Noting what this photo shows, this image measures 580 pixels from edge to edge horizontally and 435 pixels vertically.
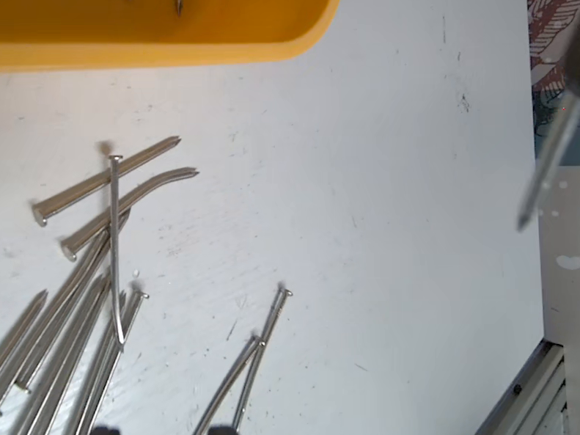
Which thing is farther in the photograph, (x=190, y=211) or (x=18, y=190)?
(x=190, y=211)

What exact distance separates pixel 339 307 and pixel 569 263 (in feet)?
1.617

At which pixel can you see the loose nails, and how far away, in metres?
(69, 363), 0.178 metres

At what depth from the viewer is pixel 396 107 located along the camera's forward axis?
0.377 metres

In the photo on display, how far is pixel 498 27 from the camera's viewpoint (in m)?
0.533

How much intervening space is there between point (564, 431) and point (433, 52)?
0.551m

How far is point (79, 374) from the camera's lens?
18.2 centimetres

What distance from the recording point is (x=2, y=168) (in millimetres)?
152

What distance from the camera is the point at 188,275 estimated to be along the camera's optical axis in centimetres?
22.5

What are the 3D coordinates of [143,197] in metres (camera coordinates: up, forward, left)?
(0.008, 0.202, 0.063)

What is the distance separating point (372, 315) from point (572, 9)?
48.0 cm

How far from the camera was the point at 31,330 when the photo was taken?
0.543 feet

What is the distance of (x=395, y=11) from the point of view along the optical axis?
1.213ft

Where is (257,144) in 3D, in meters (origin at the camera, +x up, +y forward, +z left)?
(0.036, 0.258, 0.019)

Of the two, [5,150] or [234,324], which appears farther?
[234,324]

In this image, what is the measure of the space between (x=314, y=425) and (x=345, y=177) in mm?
140

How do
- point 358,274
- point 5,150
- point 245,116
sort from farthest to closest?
point 358,274 > point 245,116 > point 5,150

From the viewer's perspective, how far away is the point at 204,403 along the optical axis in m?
0.239
